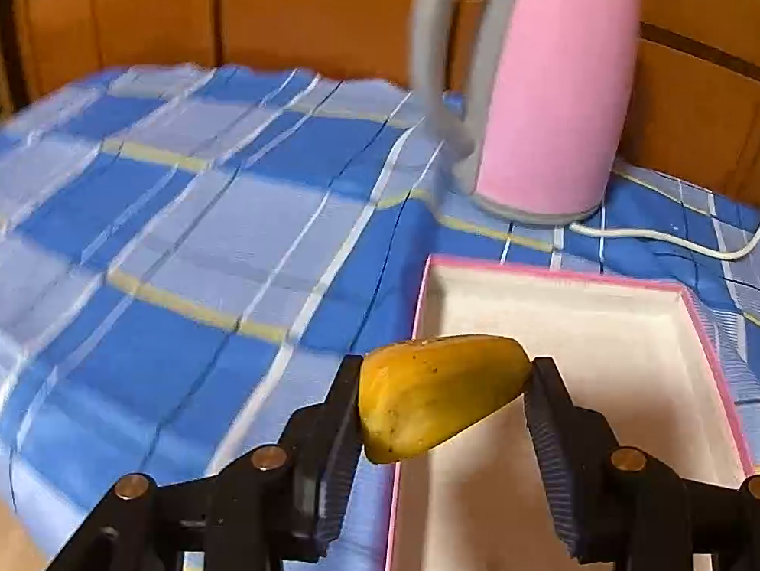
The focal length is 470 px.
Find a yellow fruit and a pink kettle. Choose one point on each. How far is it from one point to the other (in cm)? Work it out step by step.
Yellow fruit: pixel (421, 393), depth ≈ 9.6 cm
Pink kettle: pixel (532, 144), depth ≈ 34.6 cm
Difference in the image plane ≈ 12.8 cm
Depth difference = 34.6 - 9.6 = 25.0 cm
Total distance = √(difference in the image plane² + depth difference²) = √(12.8² + 25.0²) = 28.1 cm
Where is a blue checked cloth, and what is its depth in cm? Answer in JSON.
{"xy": [150, 268], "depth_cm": 30.2}
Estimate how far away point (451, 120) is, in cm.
34.7
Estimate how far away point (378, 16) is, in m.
0.542
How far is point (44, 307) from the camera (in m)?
0.250
